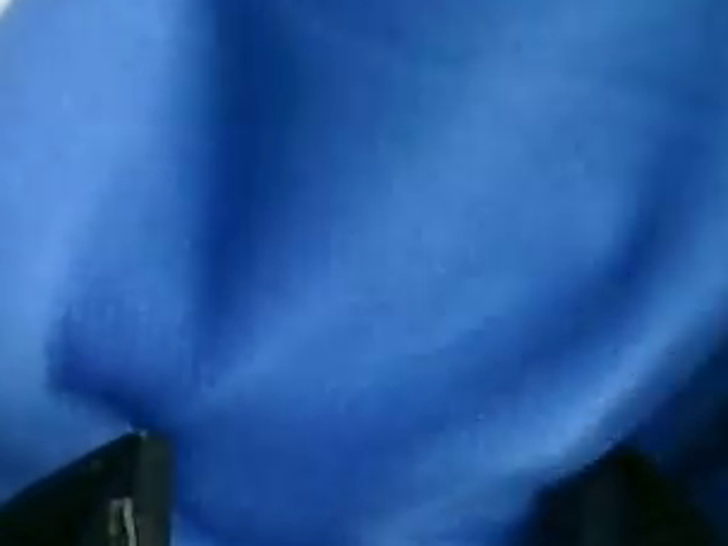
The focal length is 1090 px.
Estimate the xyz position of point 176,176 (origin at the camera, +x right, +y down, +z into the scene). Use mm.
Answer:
(-18, -9, 102)

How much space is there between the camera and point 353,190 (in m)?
0.102

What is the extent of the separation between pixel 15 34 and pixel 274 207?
2.8cm

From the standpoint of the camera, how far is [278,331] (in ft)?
0.354

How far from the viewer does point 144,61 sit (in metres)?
0.097

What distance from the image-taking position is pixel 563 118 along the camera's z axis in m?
0.102

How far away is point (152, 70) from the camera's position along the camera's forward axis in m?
0.097

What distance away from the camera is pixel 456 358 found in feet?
0.374

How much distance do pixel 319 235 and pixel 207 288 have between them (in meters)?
0.012

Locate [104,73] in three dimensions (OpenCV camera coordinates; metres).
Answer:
(-0.023, -0.018, 0.096)

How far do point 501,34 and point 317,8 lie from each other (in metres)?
0.016

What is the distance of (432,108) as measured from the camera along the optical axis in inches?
3.91

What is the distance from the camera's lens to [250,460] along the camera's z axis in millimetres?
116

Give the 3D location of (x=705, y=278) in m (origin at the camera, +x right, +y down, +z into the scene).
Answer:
(0.032, 0.001, 0.111)

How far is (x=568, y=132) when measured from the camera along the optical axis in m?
0.103
